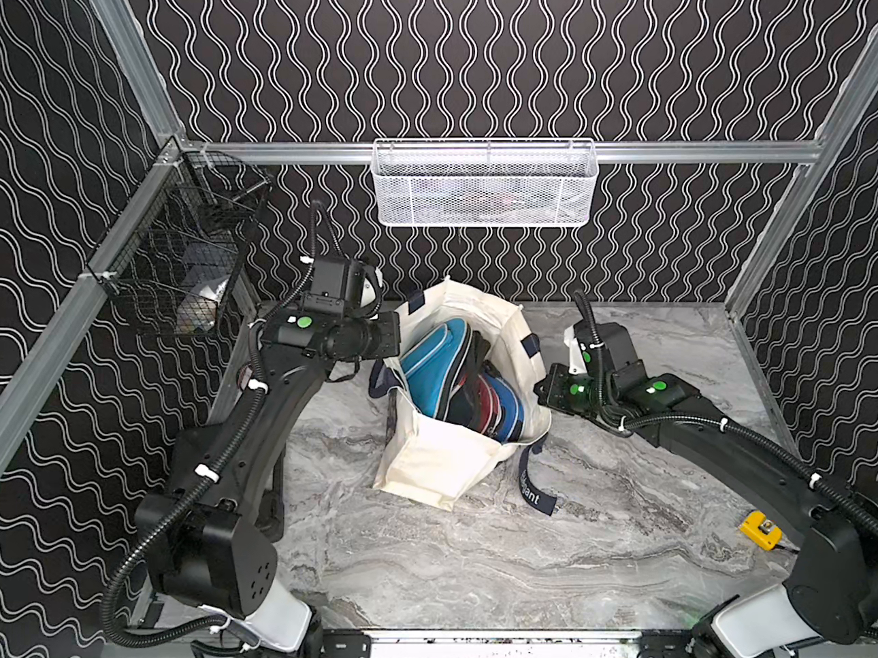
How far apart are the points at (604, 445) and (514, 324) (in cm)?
31.3
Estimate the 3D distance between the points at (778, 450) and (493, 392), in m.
0.487
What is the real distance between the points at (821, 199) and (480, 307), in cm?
69.2
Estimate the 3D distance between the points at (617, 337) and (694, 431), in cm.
14.9
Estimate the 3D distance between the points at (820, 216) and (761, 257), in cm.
14.4
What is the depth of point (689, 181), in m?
1.022
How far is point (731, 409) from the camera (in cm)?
104.6
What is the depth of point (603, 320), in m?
1.203
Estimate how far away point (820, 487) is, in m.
0.459
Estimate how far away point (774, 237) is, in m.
1.078
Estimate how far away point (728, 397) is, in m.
1.066
